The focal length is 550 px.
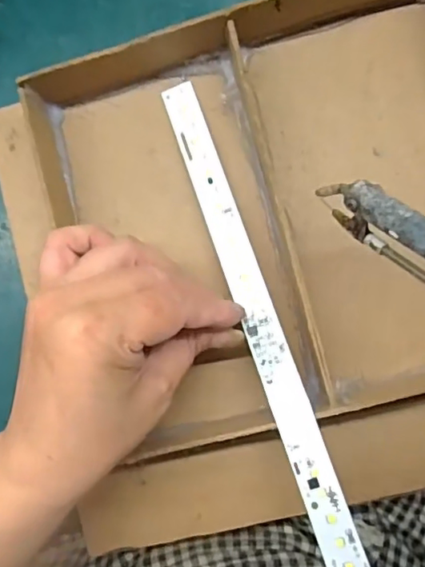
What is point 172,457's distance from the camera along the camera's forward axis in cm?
29.3

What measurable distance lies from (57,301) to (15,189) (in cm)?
12.3

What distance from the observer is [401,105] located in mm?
294

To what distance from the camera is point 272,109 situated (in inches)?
11.83

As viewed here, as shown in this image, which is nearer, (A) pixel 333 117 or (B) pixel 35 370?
(B) pixel 35 370

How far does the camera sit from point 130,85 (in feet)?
1.020

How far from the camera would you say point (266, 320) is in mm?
270

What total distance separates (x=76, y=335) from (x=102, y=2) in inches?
8.40

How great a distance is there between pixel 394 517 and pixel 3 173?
14.14 inches

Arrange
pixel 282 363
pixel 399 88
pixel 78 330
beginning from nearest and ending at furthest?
pixel 78 330
pixel 282 363
pixel 399 88

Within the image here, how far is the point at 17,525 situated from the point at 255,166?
0.688 ft

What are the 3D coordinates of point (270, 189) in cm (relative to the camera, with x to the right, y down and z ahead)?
(3.1, -5.1, 29.9)

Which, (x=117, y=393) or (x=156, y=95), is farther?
(x=156, y=95)

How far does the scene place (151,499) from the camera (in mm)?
291

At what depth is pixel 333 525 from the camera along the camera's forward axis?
0.237 meters

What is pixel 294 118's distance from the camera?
0.983 ft

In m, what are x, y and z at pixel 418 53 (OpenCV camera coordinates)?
(0.106, -0.119, 0.294)

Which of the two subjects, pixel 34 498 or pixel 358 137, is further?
pixel 358 137

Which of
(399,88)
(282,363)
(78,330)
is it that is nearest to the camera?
(78,330)

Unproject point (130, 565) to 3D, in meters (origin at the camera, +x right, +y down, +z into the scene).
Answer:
(-0.053, 0.182, 0.345)

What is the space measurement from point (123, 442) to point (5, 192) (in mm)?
168

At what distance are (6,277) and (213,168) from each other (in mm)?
134

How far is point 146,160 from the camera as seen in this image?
0.305 meters
